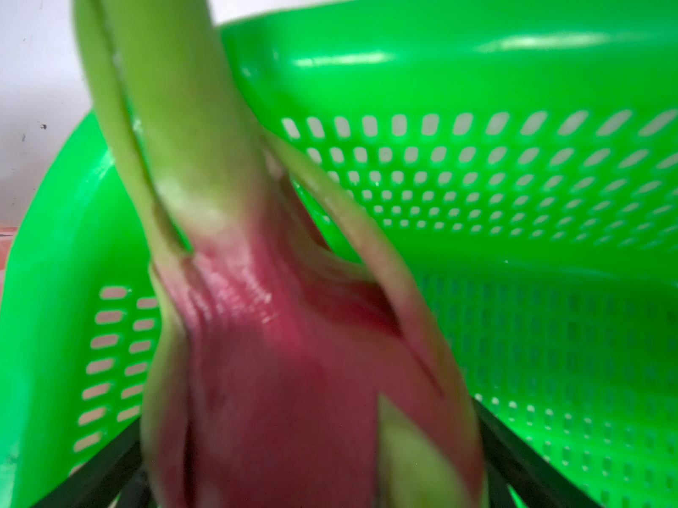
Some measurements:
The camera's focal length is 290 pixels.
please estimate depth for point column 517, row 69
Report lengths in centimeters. From the lens, point column 517, row 69 is about 5.8 cm away.
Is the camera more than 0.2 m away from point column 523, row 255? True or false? false
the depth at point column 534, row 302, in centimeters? Relative to the camera, point column 534, row 302 sits at a depth of 13.5 cm.
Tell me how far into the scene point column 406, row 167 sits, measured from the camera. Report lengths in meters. The estimated depth of point column 406, row 167 from the camera is 0.090 m.
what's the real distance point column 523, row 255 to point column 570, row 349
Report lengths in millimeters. The Euclidean distance from point column 523, row 255 to point column 570, row 349 measures 42 mm.
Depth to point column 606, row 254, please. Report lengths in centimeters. Point column 606, row 254 appears at a camera distance of 12.0 cm.
